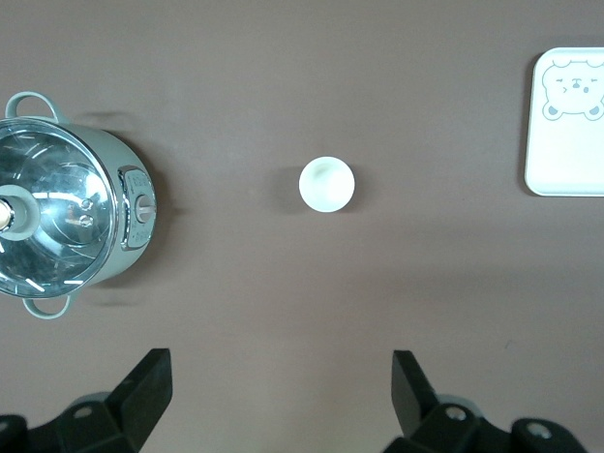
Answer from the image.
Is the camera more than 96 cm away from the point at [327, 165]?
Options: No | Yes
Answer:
No
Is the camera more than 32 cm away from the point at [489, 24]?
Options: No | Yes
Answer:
Yes
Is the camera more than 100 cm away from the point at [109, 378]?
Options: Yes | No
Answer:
No
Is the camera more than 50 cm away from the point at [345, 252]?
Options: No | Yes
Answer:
Yes
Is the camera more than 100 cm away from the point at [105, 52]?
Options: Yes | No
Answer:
No
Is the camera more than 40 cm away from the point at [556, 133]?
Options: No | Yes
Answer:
Yes
